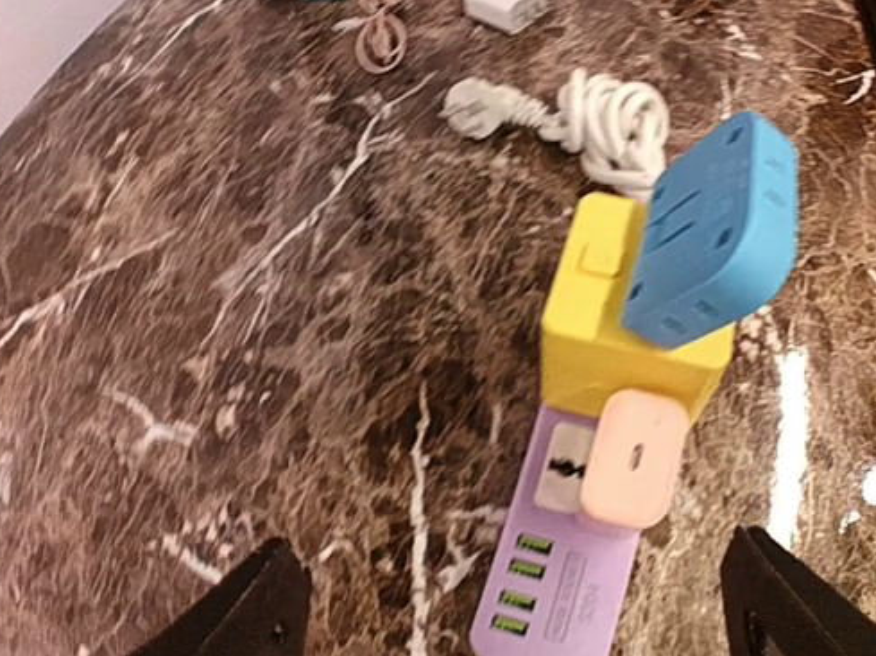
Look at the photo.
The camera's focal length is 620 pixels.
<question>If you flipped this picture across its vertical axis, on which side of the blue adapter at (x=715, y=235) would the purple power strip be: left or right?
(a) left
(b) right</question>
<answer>(b)</answer>
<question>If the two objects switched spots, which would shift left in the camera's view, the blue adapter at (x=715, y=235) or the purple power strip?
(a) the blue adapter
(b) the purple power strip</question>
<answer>(a)</answer>
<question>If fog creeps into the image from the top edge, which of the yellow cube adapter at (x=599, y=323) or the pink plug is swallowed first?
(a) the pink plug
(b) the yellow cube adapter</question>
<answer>(b)</answer>
